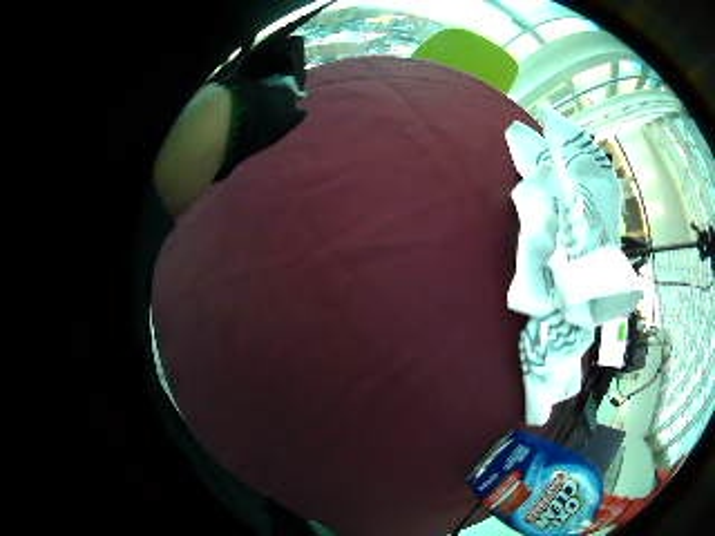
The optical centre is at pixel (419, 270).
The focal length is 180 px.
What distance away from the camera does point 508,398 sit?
0.401ft

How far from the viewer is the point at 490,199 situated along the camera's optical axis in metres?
0.133

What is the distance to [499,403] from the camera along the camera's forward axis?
0.119 metres

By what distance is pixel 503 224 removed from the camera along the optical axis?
13.4 cm

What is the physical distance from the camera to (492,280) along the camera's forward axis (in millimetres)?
126

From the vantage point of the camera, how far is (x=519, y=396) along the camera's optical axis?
12.5 cm

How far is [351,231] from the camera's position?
0.101 meters

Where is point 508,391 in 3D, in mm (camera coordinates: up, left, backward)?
(-105, -77, -123)

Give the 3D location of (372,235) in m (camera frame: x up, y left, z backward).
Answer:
(0.021, 0.028, -0.105)

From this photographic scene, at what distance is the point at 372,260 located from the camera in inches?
4.08

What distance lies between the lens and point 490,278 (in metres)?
0.125
